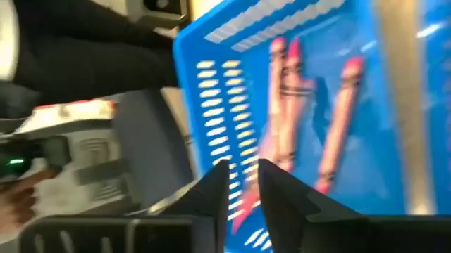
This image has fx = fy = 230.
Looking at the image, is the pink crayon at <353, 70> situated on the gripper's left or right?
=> right
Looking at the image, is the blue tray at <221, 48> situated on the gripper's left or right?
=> left
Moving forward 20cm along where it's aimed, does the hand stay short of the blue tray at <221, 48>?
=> nope
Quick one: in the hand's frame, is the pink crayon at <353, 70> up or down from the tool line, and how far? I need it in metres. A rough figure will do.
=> 0.04m up
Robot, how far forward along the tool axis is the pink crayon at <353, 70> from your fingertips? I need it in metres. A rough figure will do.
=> roughly 0.03m
